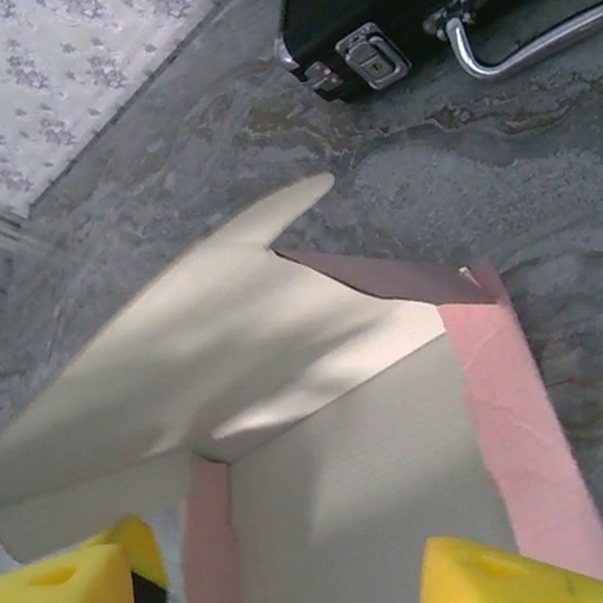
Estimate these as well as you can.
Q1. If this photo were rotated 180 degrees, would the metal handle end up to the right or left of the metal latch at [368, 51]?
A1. left

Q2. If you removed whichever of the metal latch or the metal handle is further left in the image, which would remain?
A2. the metal handle

